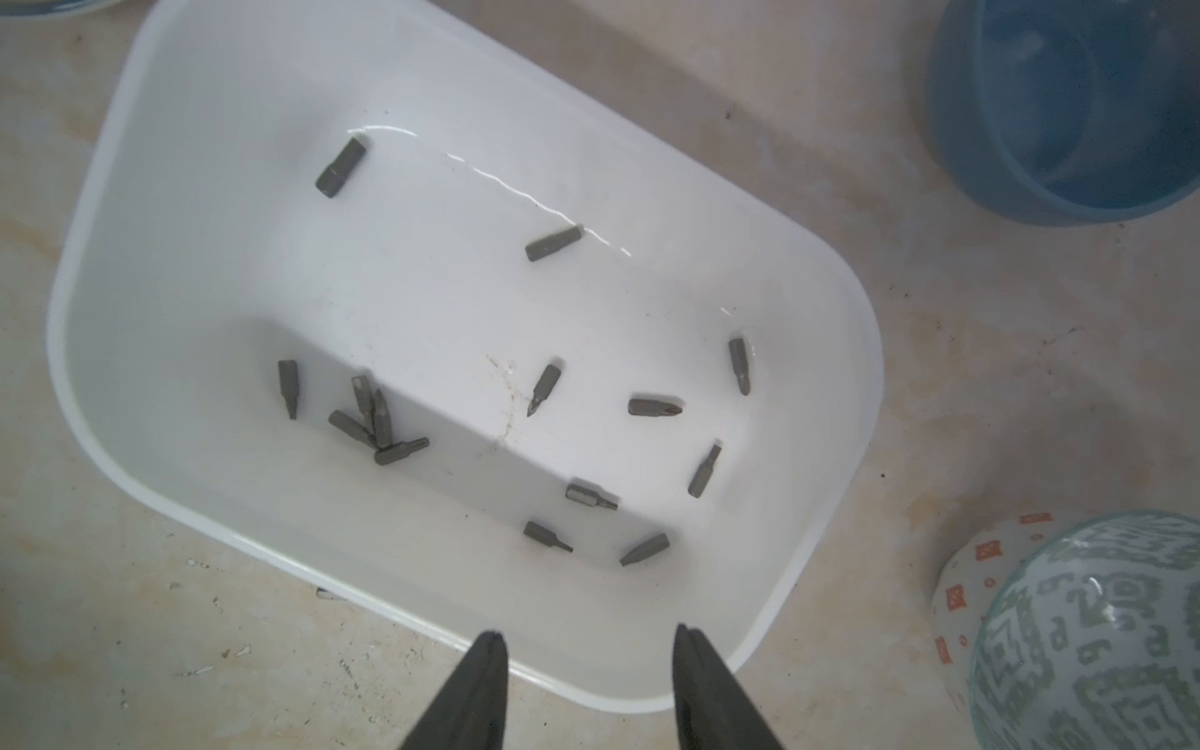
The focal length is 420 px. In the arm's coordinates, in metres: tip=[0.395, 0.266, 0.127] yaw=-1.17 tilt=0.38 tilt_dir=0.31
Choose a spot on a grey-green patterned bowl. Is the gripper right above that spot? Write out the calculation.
Grey-green patterned bowl: at (1085, 662)
Where the gripper would land: (587, 487)
Offset right in the picture ≈ 0.241 m
Offset up in the picture ≈ -0.076 m
Picture right, in the arm's axes = (cos(yaw), sin(yaw)) = (cos(-1.17), sin(-1.17)) = (0.390, -0.921)
Picture up, in the arm's axes = (-sin(yaw), cos(yaw)) = (0.921, 0.390)
Move = offset right · picture right + offset up · picture up = 0.241 · (0.390, -0.921) + (-0.076) · (0.921, 0.390) = (0.024, -0.252) m
Target = tip + move = (0.395, 0.266) + (0.024, -0.252) = (0.419, 0.014) m
Distance to move = √(0.024² + (-0.252)²) = 0.253 m
Lined up (within 0.02 m)? 0.253 ≥ 0.02, so no
